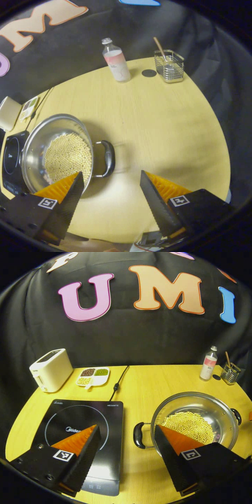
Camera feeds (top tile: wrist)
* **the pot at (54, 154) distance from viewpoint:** 30.1 centimeters
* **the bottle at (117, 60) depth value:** 28.6 centimeters
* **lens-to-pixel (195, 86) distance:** 30.7 centimeters
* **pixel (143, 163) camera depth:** 24.4 centimeters
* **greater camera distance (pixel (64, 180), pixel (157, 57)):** pixel (157, 57)
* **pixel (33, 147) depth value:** 27.1 centimeters
